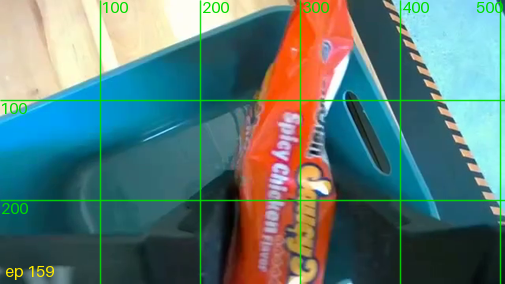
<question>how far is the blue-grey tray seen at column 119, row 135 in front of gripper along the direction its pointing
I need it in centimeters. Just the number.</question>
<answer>6.0</answer>
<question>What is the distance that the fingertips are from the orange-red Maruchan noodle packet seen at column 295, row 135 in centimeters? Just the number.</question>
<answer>3.7</answer>
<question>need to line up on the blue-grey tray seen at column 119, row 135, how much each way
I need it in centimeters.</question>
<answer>9.6 left, then 0.1 up</answer>
